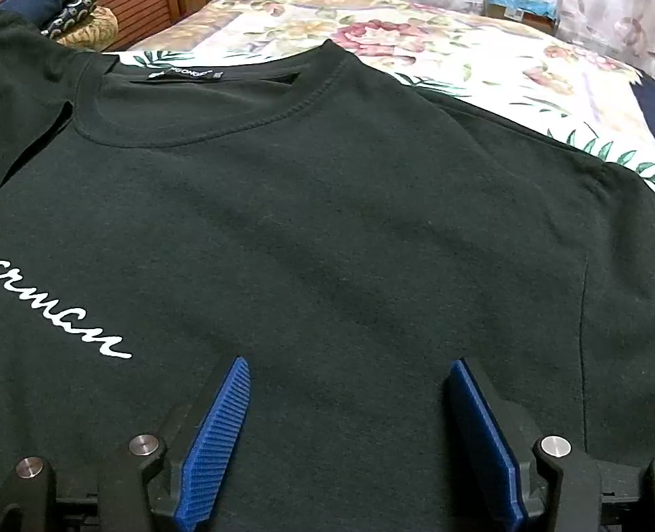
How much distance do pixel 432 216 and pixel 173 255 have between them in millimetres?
96

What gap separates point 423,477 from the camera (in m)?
0.09

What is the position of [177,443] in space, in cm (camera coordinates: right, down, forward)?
(-3.0, 3.6, 7.5)

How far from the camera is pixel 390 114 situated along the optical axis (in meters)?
0.19

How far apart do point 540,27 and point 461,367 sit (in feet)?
5.77

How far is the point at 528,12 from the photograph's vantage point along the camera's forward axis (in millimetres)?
1352

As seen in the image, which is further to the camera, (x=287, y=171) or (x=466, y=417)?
(x=287, y=171)

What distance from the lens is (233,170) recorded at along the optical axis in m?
0.17

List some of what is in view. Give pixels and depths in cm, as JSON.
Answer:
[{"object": "black T-shirt", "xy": [326, 232], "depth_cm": 14.7}]

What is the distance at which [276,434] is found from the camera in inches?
4.05

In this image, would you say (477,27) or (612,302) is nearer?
(612,302)

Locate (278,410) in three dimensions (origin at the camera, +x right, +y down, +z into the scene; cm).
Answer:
(-1.3, 3.9, 10.8)

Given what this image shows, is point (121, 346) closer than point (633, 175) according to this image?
Yes

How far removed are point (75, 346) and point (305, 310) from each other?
8.2 cm

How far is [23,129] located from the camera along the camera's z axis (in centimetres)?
21.1

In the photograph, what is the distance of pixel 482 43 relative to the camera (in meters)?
0.93

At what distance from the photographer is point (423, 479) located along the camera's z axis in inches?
3.69

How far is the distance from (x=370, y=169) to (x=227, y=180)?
0.195ft
